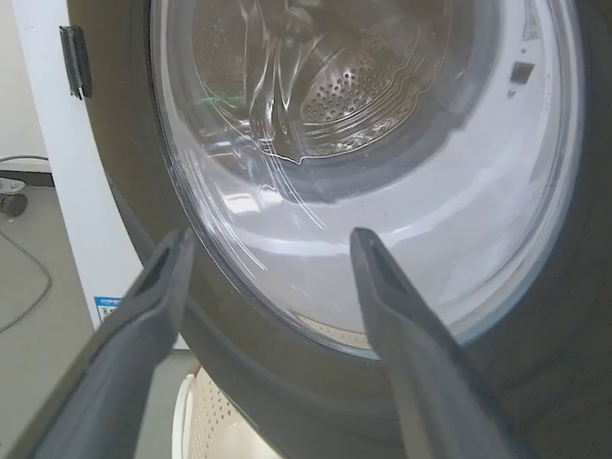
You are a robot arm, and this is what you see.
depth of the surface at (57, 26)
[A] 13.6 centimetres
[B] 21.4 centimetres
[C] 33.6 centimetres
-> [C] 33.6 centimetres
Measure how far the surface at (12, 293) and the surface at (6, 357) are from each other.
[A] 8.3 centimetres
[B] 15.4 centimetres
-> [B] 15.4 centimetres
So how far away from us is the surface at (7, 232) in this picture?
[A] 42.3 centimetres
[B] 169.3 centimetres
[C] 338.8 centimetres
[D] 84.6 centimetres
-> [D] 84.6 centimetres
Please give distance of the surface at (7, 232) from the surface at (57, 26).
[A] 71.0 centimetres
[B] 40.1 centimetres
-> [A] 71.0 centimetres
